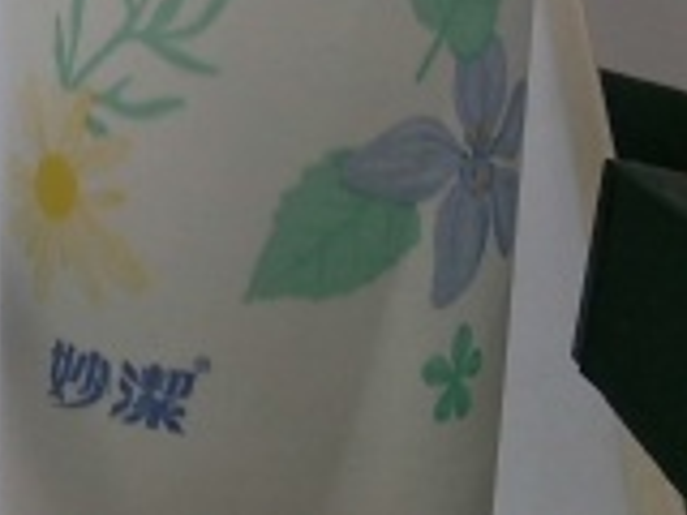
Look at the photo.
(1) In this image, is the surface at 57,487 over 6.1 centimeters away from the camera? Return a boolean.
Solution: True
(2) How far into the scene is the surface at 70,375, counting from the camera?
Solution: 8.4 centimeters
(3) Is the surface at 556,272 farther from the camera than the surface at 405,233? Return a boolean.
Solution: True
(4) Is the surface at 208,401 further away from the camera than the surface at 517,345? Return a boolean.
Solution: False
